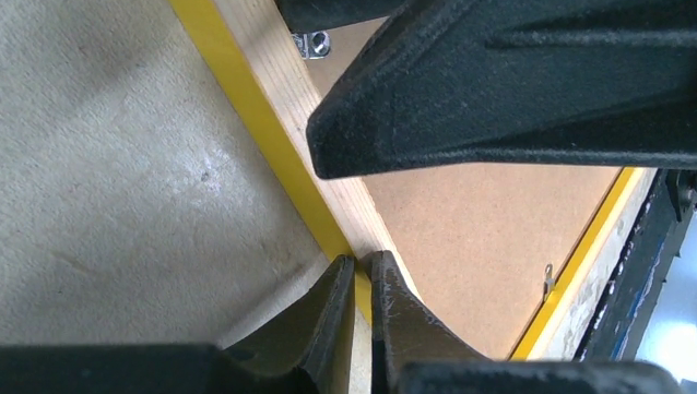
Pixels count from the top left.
(1) Is point [600, 228] less than 22 inches away from where the picture was taken?
Solution: yep
(2) How far is point [576, 143] located from point [684, 258]?
Solution: 21.6 inches
(3) Depth-wise, which is further back, point [279, 278] or point [576, 143]?
Solution: point [279, 278]
(4) Is the distance from the camera to point [684, 258] greater than the distance to point [472, 279]?
Solution: yep
(5) Which is farther away in this picture, point [481, 134] or point [93, 104]?
Solution: point [93, 104]
(6) Calculate the distance from point [472, 279] to point [600, 228].
Solution: 5.3 inches
